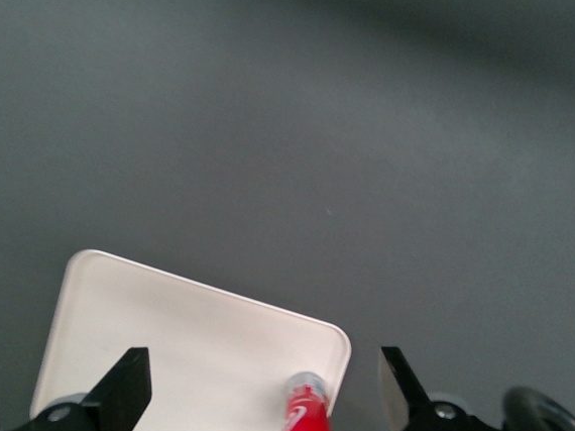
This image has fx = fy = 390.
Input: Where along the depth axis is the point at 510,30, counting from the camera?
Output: approximately 47 cm
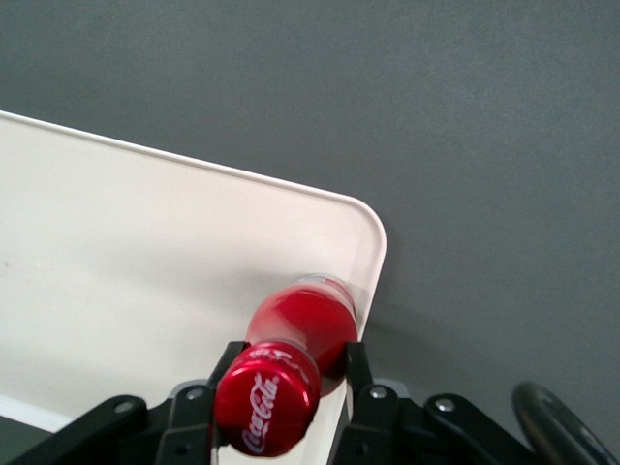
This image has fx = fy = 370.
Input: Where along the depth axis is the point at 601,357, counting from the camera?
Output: approximately 26 cm
